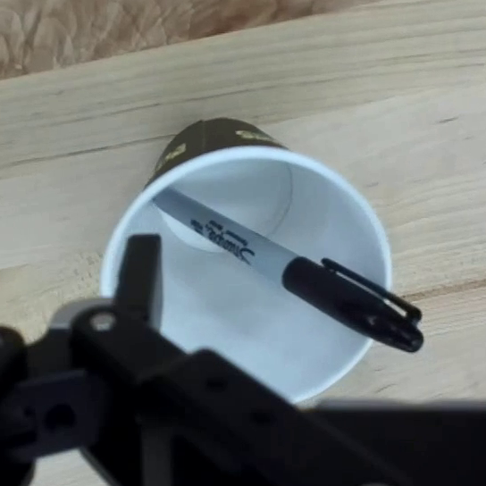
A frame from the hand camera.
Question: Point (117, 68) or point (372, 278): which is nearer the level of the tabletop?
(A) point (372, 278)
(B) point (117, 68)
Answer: (B) point (117, 68)

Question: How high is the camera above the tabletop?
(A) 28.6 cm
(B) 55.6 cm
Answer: (A) 28.6 cm

